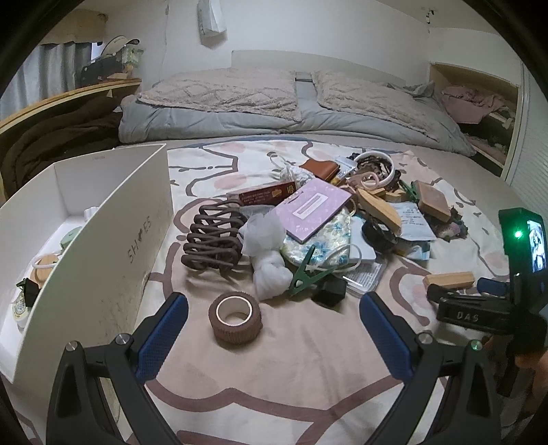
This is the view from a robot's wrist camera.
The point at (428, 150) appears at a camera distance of 746 millimeters.
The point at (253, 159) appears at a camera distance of 458 millimeters.
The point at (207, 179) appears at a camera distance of 392 millimeters.
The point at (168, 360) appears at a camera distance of 136 millimeters.
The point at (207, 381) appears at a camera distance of 127 millimeters.
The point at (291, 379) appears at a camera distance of 132 millimeters.
